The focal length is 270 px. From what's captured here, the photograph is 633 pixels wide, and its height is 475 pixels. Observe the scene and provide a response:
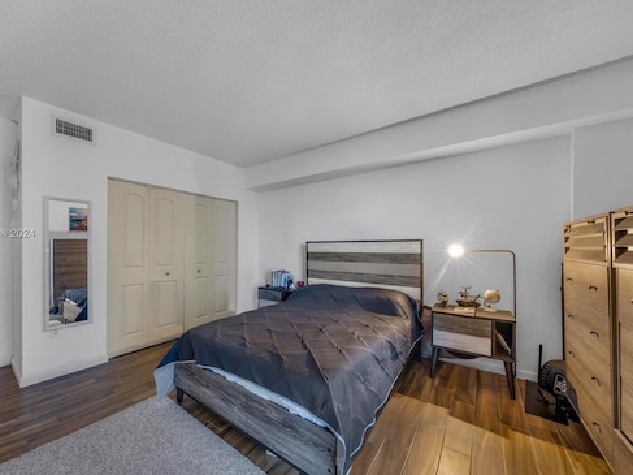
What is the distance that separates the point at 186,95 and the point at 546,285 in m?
3.79

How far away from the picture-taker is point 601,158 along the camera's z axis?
253cm

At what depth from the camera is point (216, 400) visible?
1.87 meters

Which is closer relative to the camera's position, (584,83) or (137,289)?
(584,83)

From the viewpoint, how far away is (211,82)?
84.9 inches

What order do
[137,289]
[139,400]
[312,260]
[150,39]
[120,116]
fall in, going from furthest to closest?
[312,260] > [137,289] > [120,116] > [139,400] > [150,39]

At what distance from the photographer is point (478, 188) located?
10.4ft

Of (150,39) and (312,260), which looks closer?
(150,39)

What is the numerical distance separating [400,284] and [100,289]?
3466 mm

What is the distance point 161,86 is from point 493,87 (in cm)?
278

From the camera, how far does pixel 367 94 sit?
2.47 m

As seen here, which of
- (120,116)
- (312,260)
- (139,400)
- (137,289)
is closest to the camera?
(139,400)

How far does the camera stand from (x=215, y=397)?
188 cm

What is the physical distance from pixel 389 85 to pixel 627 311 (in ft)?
6.63

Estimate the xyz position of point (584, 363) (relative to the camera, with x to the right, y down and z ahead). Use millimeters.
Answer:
(1612, 774, 1917)

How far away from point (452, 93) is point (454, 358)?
2691 mm

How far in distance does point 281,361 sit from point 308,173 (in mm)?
2710

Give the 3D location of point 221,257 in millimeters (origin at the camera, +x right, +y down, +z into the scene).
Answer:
(-1635, 323, 4397)

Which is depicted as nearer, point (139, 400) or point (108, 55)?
point (108, 55)

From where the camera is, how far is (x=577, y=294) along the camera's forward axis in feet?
6.69

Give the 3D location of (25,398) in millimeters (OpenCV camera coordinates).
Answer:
(-2462, 1356, 2015)

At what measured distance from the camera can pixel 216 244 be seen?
4.27 m

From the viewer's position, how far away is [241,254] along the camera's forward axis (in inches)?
180
